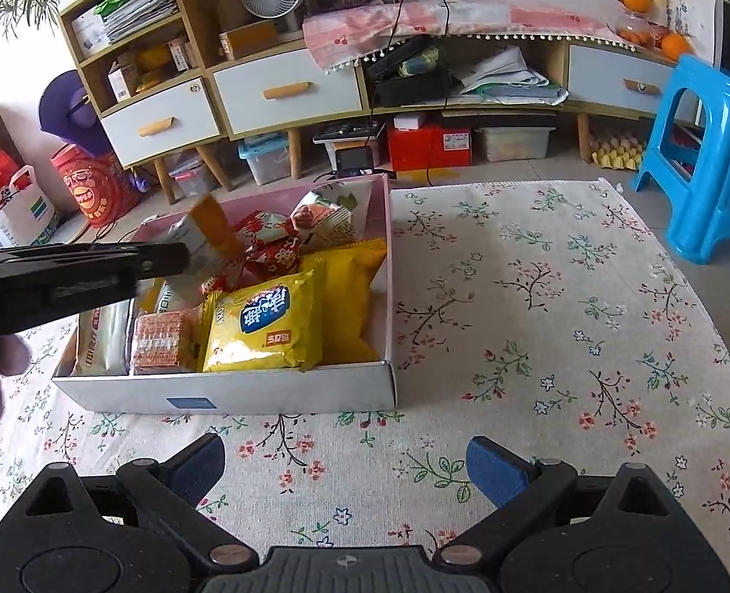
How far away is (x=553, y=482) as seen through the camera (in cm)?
7.5

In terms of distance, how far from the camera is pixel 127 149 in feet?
3.234

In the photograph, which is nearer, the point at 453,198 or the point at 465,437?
the point at 465,437

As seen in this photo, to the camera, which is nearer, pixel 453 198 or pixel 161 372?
pixel 161 372

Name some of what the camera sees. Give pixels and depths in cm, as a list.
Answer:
- floral cloth [559,299]: 26.1 cm

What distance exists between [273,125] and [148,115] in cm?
37.1

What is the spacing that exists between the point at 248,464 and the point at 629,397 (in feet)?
0.768

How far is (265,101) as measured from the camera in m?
0.925

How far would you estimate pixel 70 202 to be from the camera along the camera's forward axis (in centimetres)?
134.1

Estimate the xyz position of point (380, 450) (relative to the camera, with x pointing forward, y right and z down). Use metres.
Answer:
(0.202, 0.009, 0.083)

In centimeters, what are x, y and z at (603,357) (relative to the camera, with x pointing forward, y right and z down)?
(22.1, 15.6, 3.5)

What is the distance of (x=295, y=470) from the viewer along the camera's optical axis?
7.83 inches

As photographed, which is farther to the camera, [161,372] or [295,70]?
[295,70]

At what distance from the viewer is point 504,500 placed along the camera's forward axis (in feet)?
0.319

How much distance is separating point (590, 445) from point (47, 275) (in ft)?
0.853

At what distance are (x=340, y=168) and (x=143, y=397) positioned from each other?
75.6 cm

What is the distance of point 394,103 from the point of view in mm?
924

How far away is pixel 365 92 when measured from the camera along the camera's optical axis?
2.994 feet
